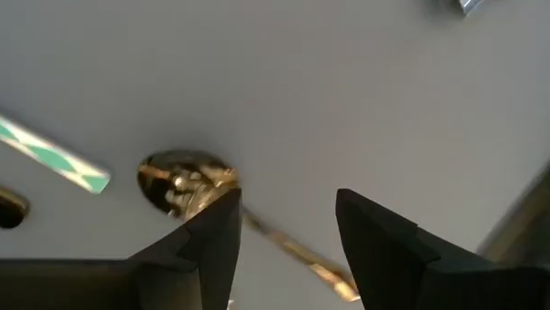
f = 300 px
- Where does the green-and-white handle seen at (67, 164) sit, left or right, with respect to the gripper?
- Left!
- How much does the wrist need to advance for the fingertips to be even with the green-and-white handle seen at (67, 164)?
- About 3.7 centimeters, forward only.
